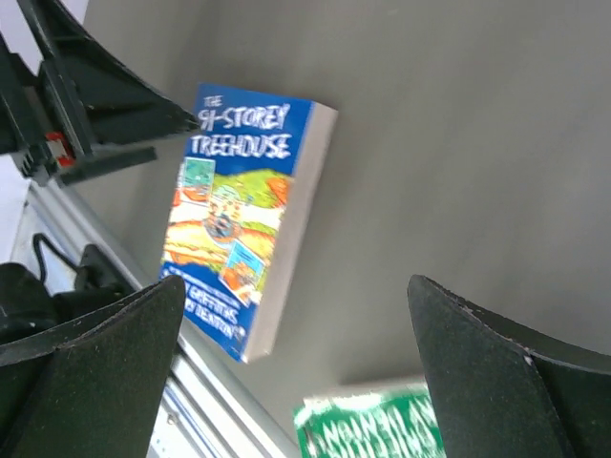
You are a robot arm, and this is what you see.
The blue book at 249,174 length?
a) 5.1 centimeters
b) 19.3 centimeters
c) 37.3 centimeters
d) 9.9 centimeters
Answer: b
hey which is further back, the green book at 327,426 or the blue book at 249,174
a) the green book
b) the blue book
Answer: b
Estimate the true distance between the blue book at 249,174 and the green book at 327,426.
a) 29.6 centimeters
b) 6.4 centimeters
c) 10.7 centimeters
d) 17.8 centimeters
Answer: d
